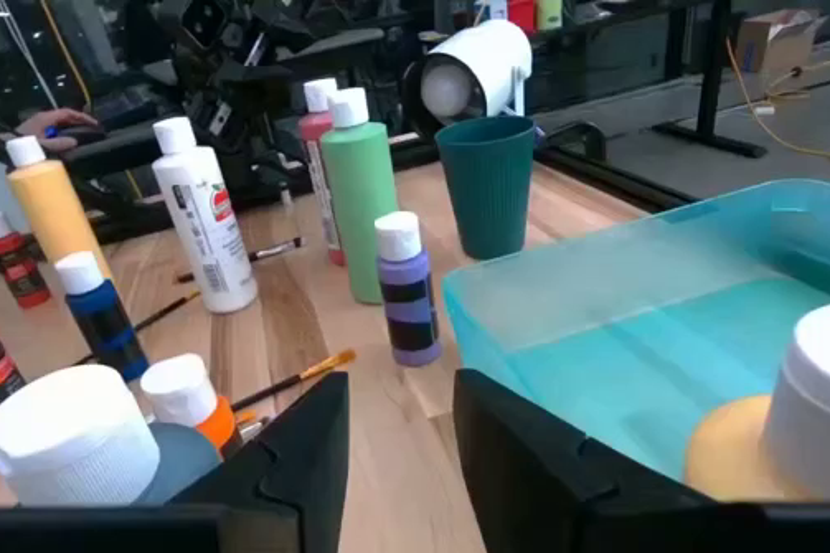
<question>Is the lilac-blue bottle at pixel (x=405, y=278) to the left or right of the blue paint bottle at pixel (x=93, y=299) in the image?</question>
<answer>right</answer>
<question>In comparison with the lilac-blue bottle at pixel (x=405, y=278), is the yellow bottle at pixel (x=42, y=187) positioned left or right in the photo?</question>
<answer>left</answer>
<question>The lilac-blue bottle at pixel (x=405, y=278) is where the white cap at pixel (x=71, y=446) has to end up. Which way does it move, left or right?</question>
<answer>right</answer>
<question>The white cap at pixel (x=71, y=446) doesn't move, so does the blue paint bottle at pixel (x=93, y=299) have to travel farther from the camera or closer to the camera to get to it?</question>
<answer>closer</answer>
<question>Assess: is the lilac-blue bottle at pixel (x=405, y=278) narrow enough for a finger spread of 6 centimetres?</question>
<answer>yep</answer>
<question>To get to the yellow bottle at pixel (x=42, y=187), which way along the depth axis does the lilac-blue bottle at pixel (x=405, y=278) move, closer to the camera or farther from it?</question>
<answer>farther</answer>
<question>is the white cap at pixel (x=71, y=446) down or up from the yellow bottle at pixel (x=42, y=187) in the photo? one word answer</question>
<answer>down</answer>
